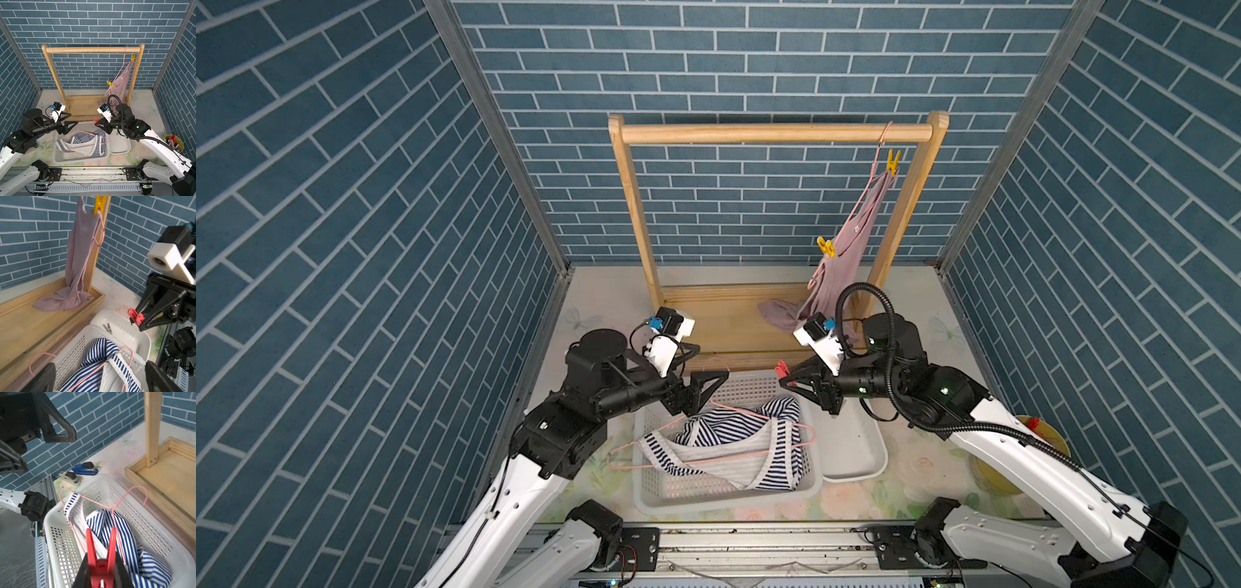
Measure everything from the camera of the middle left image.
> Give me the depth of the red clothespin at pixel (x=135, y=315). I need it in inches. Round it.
7in.
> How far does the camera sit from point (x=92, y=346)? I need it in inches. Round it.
13in.
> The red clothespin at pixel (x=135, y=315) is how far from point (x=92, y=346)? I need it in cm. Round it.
21cm.
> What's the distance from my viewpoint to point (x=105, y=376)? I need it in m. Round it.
0.28m.
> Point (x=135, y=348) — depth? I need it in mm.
463mm.
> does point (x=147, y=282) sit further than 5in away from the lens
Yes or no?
Yes.
